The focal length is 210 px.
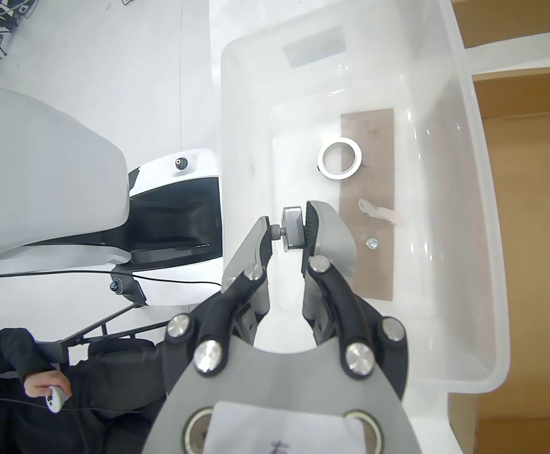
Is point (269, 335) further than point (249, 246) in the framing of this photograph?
Yes

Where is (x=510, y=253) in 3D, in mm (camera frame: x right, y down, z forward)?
(218, 35, 186)

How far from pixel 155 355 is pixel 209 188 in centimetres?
59.6

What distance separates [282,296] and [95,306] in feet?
5.478

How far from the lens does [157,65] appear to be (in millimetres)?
1325

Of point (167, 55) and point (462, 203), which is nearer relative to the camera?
point (462, 203)

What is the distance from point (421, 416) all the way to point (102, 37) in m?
2.721

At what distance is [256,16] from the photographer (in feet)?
0.974

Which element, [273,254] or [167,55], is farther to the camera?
[167,55]

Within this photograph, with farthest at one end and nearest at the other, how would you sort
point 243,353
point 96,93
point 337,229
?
point 96,93 → point 337,229 → point 243,353

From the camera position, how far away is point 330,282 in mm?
82

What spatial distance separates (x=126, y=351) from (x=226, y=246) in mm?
860

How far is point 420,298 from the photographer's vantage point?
21.2 cm

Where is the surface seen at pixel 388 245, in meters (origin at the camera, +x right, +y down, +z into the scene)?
(0.118, 0.032, 0.226)

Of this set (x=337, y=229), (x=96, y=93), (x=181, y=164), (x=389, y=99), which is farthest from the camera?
(x=96, y=93)

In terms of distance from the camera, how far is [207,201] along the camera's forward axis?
31.18 inches

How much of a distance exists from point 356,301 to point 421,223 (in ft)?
0.620

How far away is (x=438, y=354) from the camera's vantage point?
20.0 centimetres

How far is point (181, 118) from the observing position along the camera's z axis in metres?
1.229

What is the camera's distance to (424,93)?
0.215 m

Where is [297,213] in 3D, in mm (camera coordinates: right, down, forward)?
(11, -2, 128)

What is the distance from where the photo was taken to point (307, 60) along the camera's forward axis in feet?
0.716

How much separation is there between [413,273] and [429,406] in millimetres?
140
